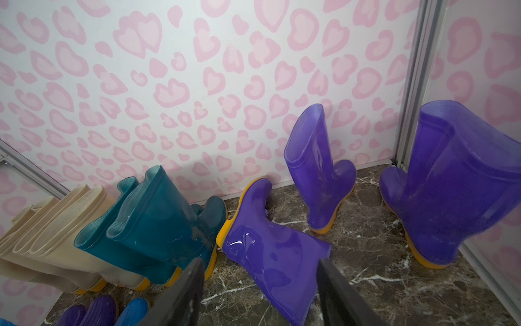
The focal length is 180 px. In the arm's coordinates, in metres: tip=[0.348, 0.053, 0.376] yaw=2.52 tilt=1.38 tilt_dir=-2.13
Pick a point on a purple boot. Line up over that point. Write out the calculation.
Purple boot: pixel (270, 248)
Spot straight below the gripper: below the picture
Offset right in the picture ≈ -0.077 m
Offset up in the picture ≈ 0.188 m
Picture right, in the arm's axes = (cos(yaw), sin(yaw)) = (cos(2.52), sin(2.52)) = (-0.813, 0.582)
Picture up, in the arm's axes = (-sin(yaw), cos(yaw)) = (-0.582, -0.813)
Move = offset right × picture right + offset up × picture up = -0.077 × (-0.813, 0.582) + 0.188 × (-0.582, -0.813) = (-0.047, -0.198) m
New position = tip + move = (0.348, 0.053) + (-0.047, -0.198) = (0.301, -0.145) m
Length of the move = √((-0.047)² + (-0.198)²) = 0.204 m
Already lined up (within 0.02 m)? 0.204 ≥ 0.02, so no
